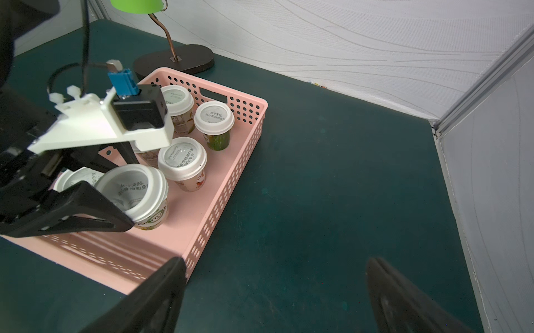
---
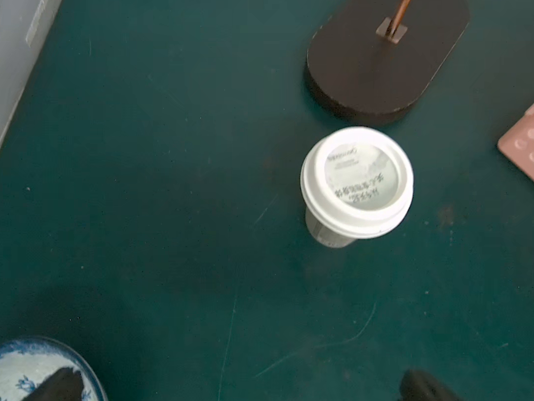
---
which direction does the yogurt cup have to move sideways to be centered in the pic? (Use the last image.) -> left
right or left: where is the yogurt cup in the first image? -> left
